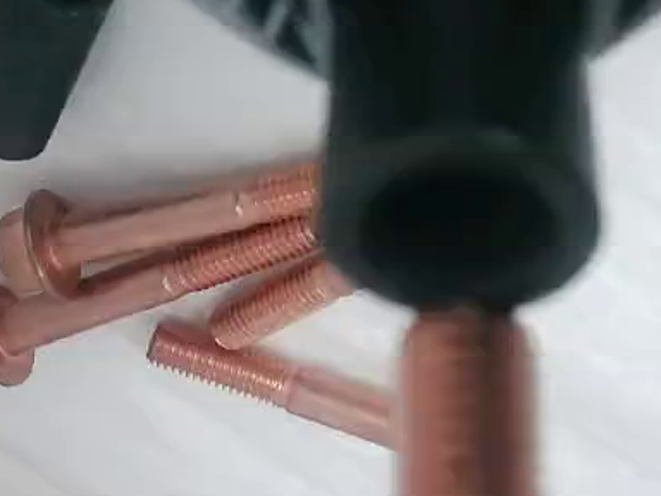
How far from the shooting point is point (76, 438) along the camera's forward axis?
27.0 centimetres

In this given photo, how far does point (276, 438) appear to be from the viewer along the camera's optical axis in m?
0.255

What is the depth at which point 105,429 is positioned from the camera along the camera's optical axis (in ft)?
0.883

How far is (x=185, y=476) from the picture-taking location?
255 mm

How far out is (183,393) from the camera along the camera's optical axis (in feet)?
0.888

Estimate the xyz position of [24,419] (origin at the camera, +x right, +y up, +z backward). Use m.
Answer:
(-0.103, -0.057, -0.278)

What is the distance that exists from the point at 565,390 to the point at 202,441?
11.6cm

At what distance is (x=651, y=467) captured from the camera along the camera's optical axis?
0.746 ft

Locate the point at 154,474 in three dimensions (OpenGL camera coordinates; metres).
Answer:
(-0.055, -0.071, -0.257)

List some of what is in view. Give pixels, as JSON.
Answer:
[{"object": "copper bolt shaft", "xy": [467, 465]}, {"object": "black sleeve", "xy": [457, 147]}]

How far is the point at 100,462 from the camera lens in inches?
10.36

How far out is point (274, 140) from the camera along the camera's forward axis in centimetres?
27.7
